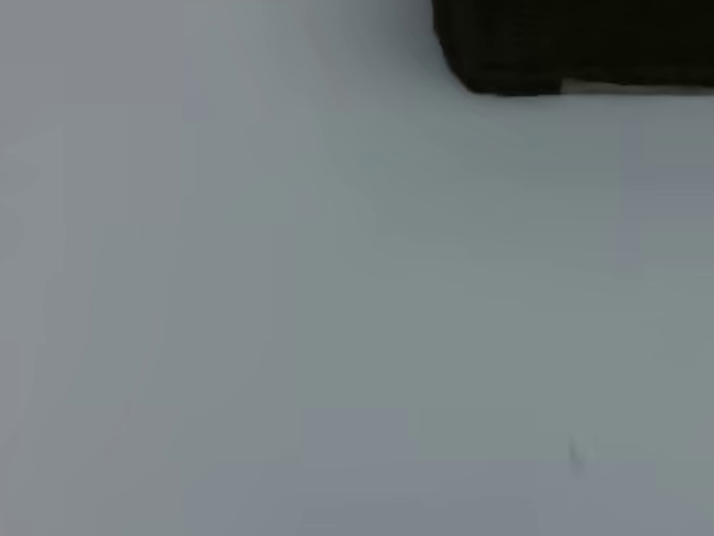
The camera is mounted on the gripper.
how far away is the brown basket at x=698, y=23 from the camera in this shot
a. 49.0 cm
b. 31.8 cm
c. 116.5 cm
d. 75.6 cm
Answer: a
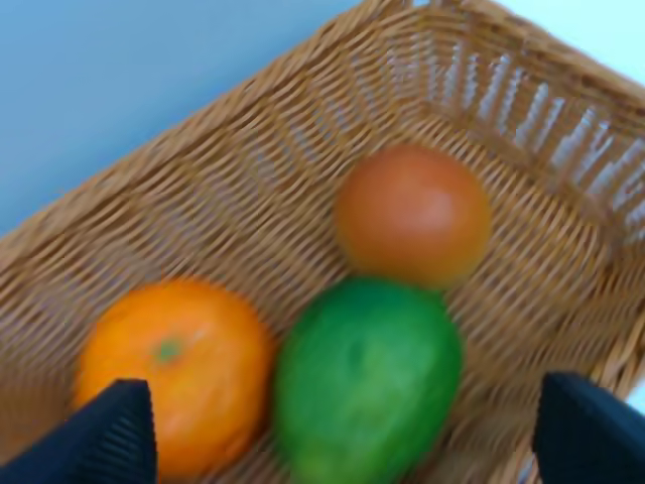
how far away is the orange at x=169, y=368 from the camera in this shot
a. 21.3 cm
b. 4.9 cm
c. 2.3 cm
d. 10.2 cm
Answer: a
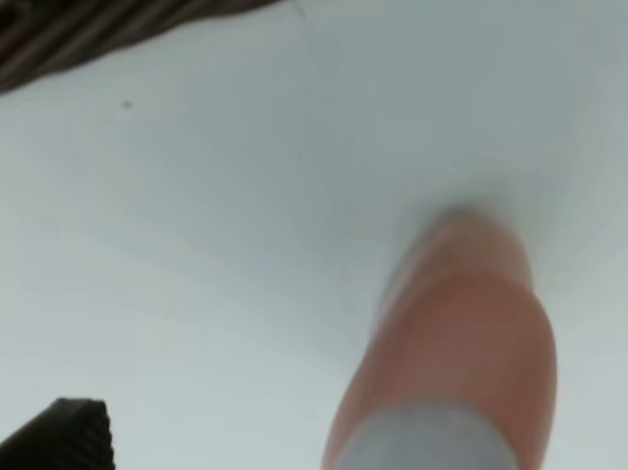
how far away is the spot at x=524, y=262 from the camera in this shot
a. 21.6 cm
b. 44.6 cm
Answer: a
